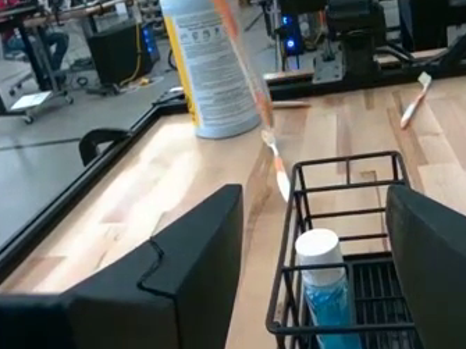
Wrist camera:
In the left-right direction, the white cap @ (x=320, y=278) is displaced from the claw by 1.4 centimeters to the right.
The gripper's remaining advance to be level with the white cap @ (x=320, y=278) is 9.5 centimeters.
